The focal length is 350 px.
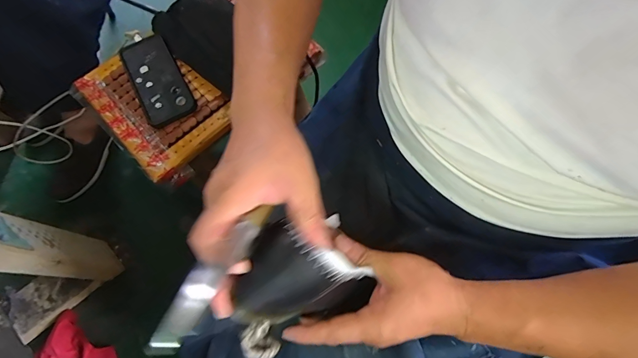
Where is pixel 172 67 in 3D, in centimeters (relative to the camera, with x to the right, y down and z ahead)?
(-25.0, -19.1, 58.4)

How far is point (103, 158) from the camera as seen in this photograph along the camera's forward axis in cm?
102.8

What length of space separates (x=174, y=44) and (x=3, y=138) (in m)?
0.793

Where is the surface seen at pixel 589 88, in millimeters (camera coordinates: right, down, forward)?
(151, -50, 197)

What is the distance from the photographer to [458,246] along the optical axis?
36.5 cm

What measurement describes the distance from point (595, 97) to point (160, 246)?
1.020 m

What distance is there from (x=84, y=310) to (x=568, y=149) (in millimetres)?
1042

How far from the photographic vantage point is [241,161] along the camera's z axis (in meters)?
0.253

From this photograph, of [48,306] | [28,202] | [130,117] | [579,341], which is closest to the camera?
[579,341]

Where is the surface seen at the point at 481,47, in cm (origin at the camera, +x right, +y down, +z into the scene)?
(11.1, -9.0, 23.9)

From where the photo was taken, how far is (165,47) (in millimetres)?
598

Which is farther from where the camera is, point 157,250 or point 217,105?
point 157,250

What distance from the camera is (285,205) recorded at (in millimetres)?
268

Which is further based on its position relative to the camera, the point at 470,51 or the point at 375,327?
the point at 375,327

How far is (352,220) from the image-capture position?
1.370 ft

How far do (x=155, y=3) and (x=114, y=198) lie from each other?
0.726 meters

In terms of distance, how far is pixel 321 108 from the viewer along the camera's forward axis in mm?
438

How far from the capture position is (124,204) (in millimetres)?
1029

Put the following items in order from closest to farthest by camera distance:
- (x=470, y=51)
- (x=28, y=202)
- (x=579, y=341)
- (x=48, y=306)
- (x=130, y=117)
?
(x=470, y=51) < (x=579, y=341) < (x=130, y=117) < (x=48, y=306) < (x=28, y=202)

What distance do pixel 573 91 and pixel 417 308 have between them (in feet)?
0.635

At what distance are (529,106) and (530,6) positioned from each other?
0.060 metres

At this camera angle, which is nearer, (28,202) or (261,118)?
(261,118)

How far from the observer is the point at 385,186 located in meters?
0.407
